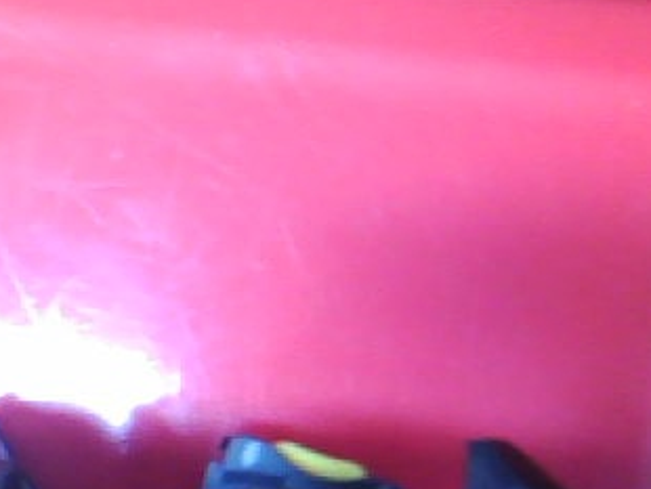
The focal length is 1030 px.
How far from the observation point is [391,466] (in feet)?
0.580

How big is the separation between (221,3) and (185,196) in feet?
0.115

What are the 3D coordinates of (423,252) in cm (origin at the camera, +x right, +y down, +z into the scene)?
(1.7, 0.1, 18.1)

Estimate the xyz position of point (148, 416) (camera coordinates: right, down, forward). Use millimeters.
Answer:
(-30, 30, 175)

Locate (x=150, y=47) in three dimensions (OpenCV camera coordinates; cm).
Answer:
(-3.1, -3.5, 18.1)

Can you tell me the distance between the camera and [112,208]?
0.586 ft

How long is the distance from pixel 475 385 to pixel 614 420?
2.4 cm

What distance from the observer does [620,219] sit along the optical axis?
0.183 meters

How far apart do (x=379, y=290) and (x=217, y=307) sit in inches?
1.11

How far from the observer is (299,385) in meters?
0.177

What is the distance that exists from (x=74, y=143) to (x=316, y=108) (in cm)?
4.3

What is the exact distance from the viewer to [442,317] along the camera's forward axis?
18.0 cm

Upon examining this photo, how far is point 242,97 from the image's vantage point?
0.596ft

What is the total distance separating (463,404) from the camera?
7.04 inches

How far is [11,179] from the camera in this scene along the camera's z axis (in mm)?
178

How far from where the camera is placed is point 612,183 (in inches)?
7.24

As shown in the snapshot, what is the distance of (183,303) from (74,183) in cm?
2.9

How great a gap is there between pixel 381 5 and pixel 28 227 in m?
0.073
